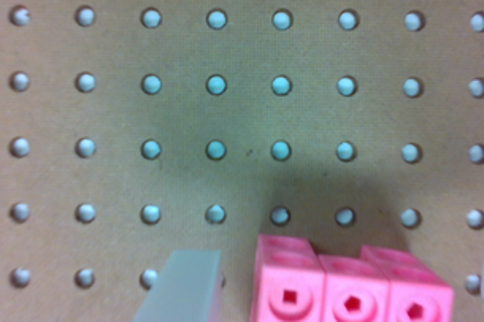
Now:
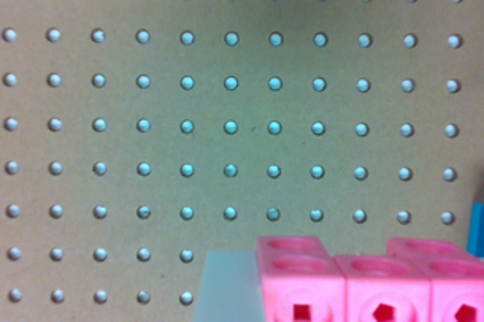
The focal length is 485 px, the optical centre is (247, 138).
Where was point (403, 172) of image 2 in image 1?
[472, 215]
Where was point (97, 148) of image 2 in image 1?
[17, 182]
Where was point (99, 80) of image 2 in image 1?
[18, 80]
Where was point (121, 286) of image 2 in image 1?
out of view
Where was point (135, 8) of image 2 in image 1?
out of view
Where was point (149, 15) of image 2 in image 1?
out of view
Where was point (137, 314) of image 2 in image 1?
out of view
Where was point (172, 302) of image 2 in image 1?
out of view
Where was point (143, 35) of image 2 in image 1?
[84, 13]
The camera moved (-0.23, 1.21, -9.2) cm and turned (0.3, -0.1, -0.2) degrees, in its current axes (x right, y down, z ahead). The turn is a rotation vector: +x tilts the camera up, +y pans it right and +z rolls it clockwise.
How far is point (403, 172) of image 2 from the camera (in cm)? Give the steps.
In image 1: (472, 215)
Lens distortion: small
Corrected for the turn = (472, 215) rotated by (-0.3, 0.1, 0.2) degrees = (473, 218)
Parallax in x = 473 − 403 = 70 px
Pixels from centre = 473 − 247 = 226 px
Depth = (focal length × move right − pixels from centre × move ahead) ÷ parallax = (485 × (-0.23) − 226 × (-9.2)) ÷ 70 = (-111.55 − (-2079.2)) ÷ 70 = 1967.65 ÷ 70 = 28.1 cm
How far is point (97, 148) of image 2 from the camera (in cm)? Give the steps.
In image 1: (17, 182)
Lens distortion: small
Corrected for the turn = (17, 182) rotated by (-0.3, 0.1, 0.2) degrees = (18, 184)
Parallax in x = 18 − 97 = -79 px
Pixels from centre = 18 − 247 = -229 px
Depth = (focal length × move right − pixels from centre × move ahead) ÷ parallax = (485 × (-0.23) − (-229) × (-9.2)) ÷ (-79) = (-111.55 − 2106.8) ÷ (-79) = -2218.35 ÷ (-79) = 28.1 cm
